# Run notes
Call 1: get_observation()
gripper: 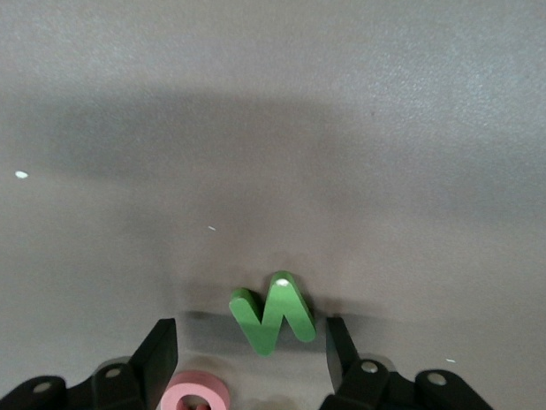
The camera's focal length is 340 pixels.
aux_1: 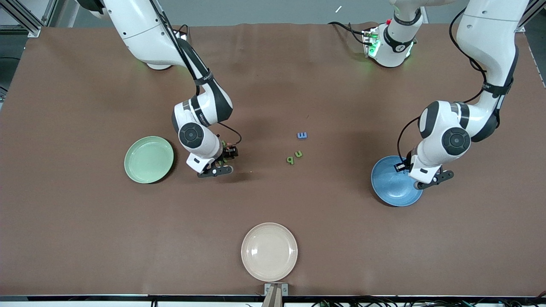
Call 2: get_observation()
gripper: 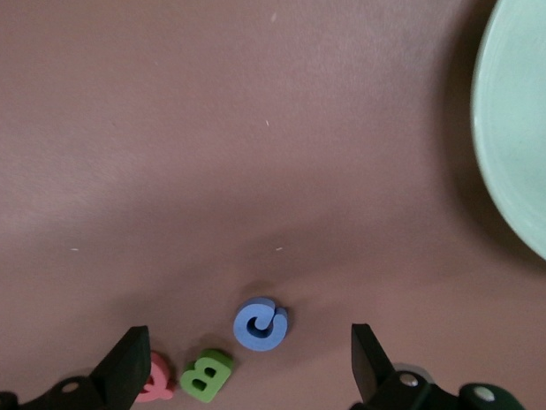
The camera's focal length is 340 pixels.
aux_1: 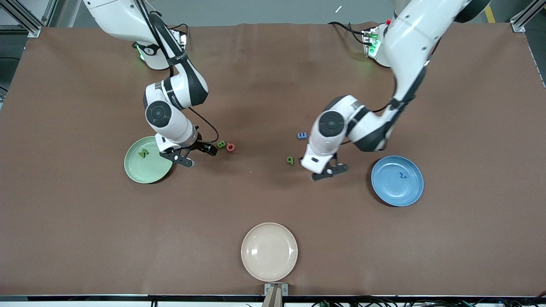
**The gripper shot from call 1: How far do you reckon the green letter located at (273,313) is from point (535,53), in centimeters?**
about 13.9 centimetres

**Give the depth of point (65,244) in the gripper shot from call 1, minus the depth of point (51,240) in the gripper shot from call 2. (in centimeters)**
-4.9 centimetres

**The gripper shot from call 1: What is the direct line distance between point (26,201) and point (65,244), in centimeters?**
about 2.5 centimetres

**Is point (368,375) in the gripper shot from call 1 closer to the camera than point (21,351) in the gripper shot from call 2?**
yes

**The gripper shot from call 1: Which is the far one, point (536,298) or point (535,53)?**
point (536,298)

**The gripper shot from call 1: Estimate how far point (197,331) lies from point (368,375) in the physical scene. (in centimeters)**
about 8.6 centimetres

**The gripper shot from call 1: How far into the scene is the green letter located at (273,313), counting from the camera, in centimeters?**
about 14.7 centimetres

